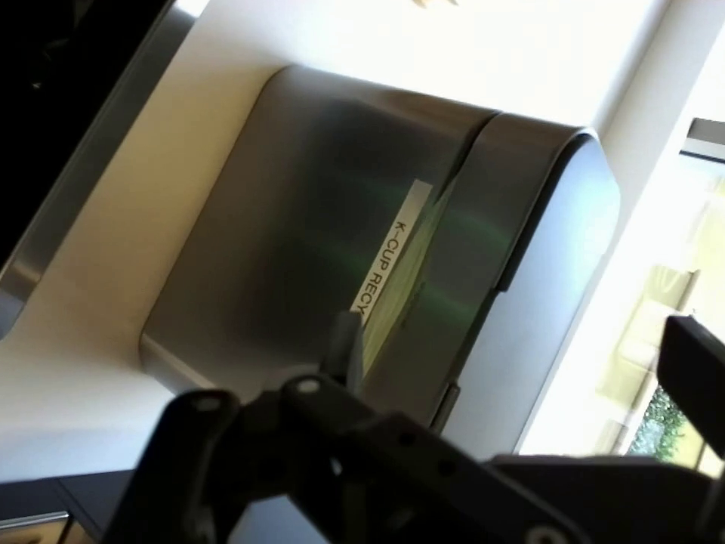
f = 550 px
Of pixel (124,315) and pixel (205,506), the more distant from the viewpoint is pixel (124,315).
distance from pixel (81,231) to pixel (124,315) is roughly 0.067 m
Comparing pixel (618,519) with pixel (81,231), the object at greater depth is pixel (81,231).
